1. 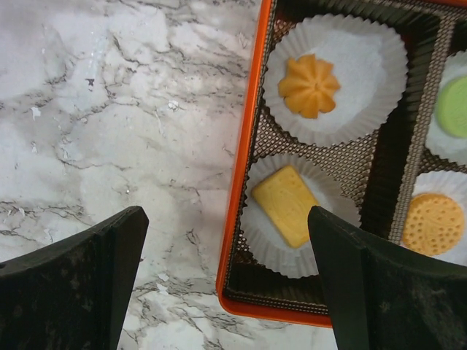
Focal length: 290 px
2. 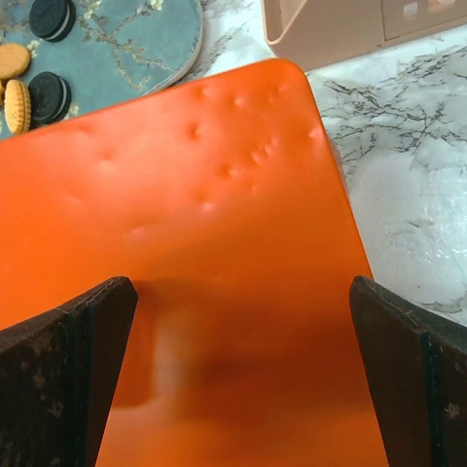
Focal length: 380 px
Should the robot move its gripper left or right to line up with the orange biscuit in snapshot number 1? Right.
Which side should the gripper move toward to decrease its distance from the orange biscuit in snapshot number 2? Left.
